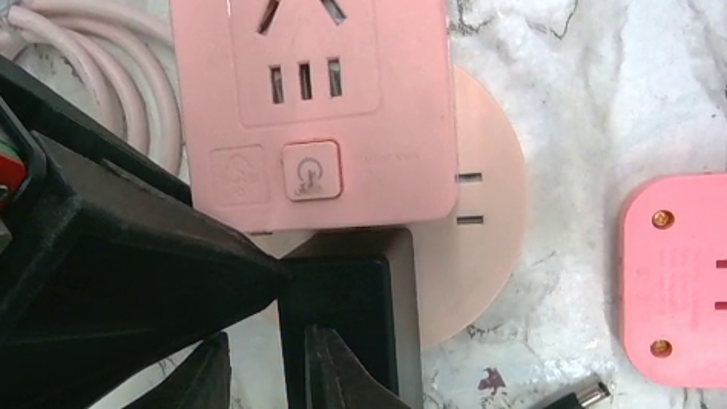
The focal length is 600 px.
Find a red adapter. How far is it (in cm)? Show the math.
Position in the image: (701, 238)
Edges: (701, 175), (701, 386)
Apparent size = 386 - 175 = 211 px
Actual size ≈ 6.4 cm
Distance = focal length * actual size / apparent size = 600 * 6.4 / 211 = 18.2 cm
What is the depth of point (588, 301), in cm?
20.3
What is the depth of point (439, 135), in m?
0.122
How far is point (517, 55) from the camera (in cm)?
19.4
